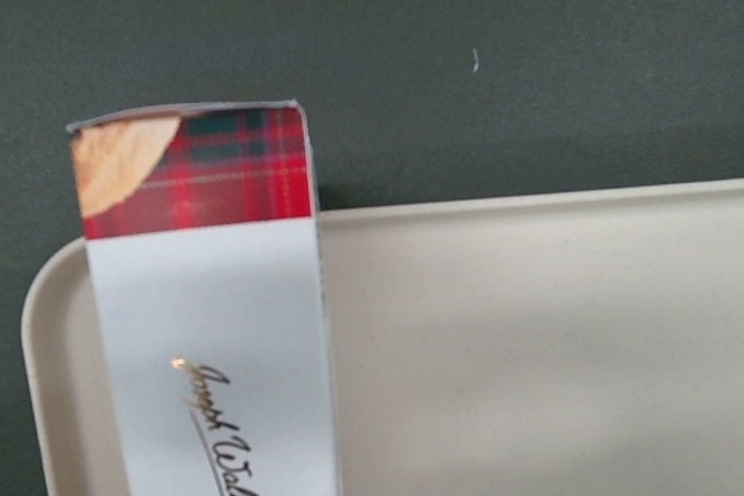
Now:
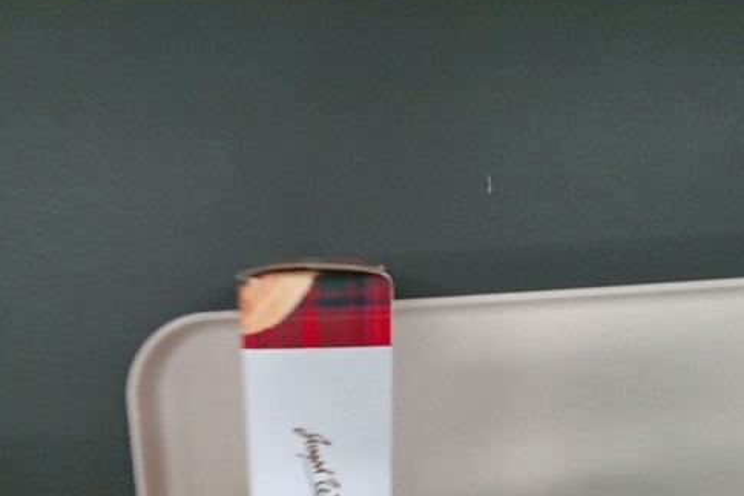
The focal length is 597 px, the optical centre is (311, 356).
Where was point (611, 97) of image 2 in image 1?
out of view
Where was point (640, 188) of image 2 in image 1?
[664, 64]
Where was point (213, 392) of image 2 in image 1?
hidden
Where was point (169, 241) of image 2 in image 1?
hidden
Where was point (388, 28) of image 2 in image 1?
out of view
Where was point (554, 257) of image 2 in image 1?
[556, 154]
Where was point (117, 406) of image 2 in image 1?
[15, 353]
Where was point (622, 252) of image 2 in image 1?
[639, 148]
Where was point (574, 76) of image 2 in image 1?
out of view
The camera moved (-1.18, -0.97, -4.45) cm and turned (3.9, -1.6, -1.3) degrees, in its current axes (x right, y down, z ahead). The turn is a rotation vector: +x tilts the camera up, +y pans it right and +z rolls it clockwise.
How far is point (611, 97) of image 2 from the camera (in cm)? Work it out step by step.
Same point in image 1: out of view, so can't triangulate
Estimated depth: about 22.6 cm
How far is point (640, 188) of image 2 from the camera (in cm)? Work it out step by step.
Same point in image 1: (664, 64)
Lens distortion: small
With the camera's turn undone = (664, 64) rotated by (-3.9, 1.6, 1.3) degrees = (682, 116)
Parallax in y = 116 - 188 = -72 px
Pixels from centre = 116 - 356 = -240 px
Depth = (focal length * move down - pixels from centre * move ahead) / parallax = (597 * (-0.97) - (-240) * (-4.45)) / (-72) = (-579.09 - 1068) / (-72) = -1647.09 / (-72) = 22.9 cm
